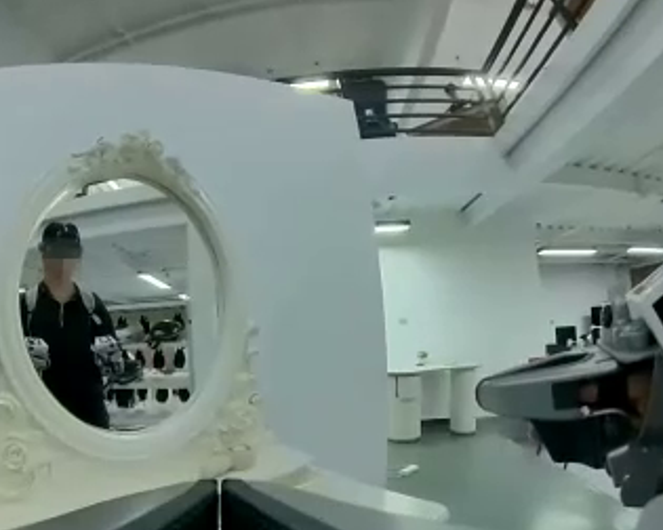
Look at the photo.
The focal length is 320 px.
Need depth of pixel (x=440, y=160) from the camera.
Around 3.26 metres

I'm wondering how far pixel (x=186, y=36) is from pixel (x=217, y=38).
Around 0.47 metres

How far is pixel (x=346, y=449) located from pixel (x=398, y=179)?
Around 2.83 metres

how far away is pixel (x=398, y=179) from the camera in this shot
Around 3.31 metres

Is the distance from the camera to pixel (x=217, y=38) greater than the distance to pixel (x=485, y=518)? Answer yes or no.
Yes

